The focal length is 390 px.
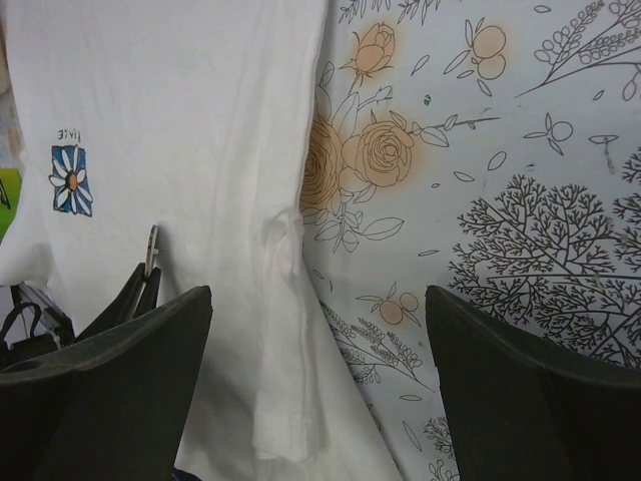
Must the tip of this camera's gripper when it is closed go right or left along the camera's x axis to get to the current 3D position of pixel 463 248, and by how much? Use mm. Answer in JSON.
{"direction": "right", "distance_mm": 53}

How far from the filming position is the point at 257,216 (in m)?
0.20

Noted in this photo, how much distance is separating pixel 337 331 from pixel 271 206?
0.224ft

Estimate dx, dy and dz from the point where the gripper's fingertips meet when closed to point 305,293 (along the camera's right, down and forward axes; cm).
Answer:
(-0.6, 0.3, 3.5)

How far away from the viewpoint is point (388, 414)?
18.0 cm

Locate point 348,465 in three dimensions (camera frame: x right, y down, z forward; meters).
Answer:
(0.013, 0.107, 0.189)

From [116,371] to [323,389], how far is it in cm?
12.3

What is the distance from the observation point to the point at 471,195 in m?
0.14

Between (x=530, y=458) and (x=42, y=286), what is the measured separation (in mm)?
675

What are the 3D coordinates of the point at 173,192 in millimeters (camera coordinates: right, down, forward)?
(-102, -36, 273)

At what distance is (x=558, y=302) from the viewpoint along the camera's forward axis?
12.4 cm

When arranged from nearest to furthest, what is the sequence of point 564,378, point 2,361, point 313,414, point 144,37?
1. point 564,378
2. point 313,414
3. point 144,37
4. point 2,361

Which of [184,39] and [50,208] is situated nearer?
[184,39]

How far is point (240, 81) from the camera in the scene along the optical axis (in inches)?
8.08

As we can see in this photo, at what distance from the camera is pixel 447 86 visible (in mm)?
136

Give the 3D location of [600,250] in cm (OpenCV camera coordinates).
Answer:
(8.2, 0.1, 11.4)

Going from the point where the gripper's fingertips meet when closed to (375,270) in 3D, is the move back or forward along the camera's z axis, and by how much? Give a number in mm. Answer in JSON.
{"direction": "forward", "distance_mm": 21}

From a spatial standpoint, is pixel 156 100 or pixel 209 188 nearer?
pixel 209 188

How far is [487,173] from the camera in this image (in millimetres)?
132

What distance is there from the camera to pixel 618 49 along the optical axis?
0.340 ft

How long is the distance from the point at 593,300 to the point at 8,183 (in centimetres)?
69.7

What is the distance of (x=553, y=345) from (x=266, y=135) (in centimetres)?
15.4

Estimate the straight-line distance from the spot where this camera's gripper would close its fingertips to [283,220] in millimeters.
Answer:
44

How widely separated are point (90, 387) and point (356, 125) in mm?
132

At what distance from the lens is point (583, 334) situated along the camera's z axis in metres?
0.12

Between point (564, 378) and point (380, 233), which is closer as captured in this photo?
point (564, 378)

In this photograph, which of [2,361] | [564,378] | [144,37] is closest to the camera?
[564,378]
